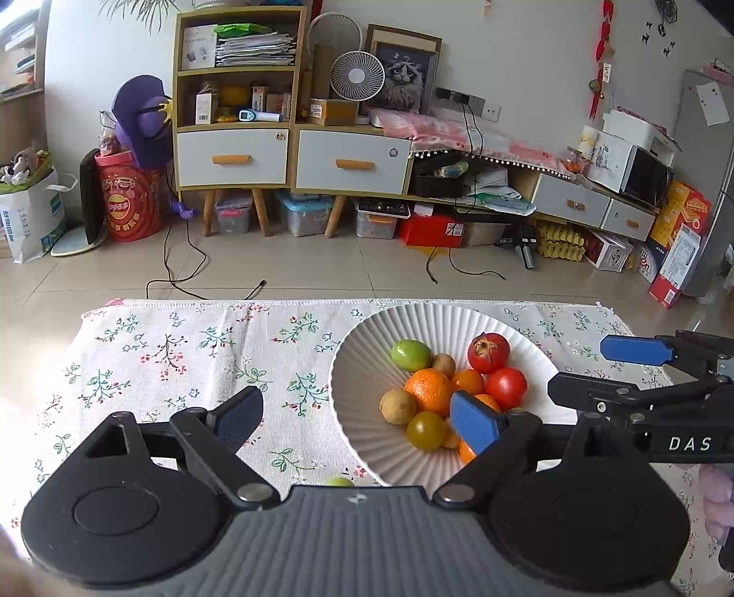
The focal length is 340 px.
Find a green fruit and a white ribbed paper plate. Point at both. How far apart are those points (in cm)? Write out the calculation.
Green fruit: at (411, 355), depth: about 27.1 cm
White ribbed paper plate: at (363, 372), depth: about 26.6 cm
Gap across the image: about 4.1 cm
Depth gap = 27.1 - 26.6 = 0.5 cm
Straight-line distance = sqrt(gap across the image^2 + depth gap^2) = sqrt(4.1^2 + 0.5^2) = 4.1 cm
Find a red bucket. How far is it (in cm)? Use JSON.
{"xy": [133, 191], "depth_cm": 94.9}
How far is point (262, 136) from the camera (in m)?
0.900
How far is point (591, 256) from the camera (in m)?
1.413
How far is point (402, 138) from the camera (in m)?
0.973
